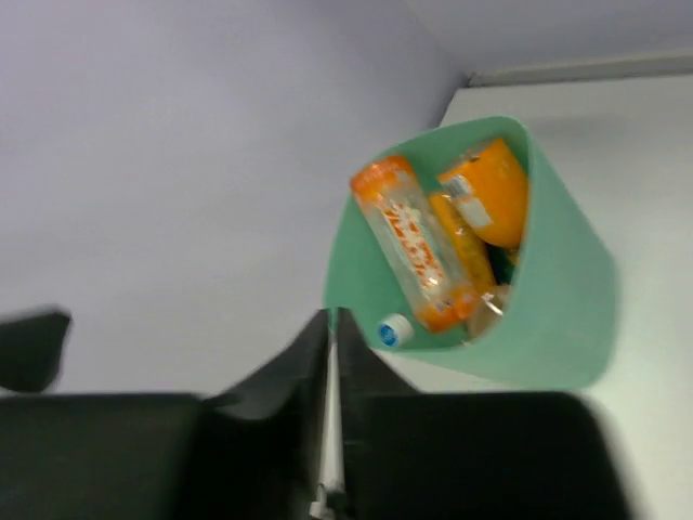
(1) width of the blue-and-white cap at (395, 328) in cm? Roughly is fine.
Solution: 3 cm
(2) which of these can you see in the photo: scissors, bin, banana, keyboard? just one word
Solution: bin
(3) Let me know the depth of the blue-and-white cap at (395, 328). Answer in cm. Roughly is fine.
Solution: 41 cm
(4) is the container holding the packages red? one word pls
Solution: green
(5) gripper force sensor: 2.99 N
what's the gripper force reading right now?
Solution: 2.99 N
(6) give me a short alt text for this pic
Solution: gripper near a container of packaged items
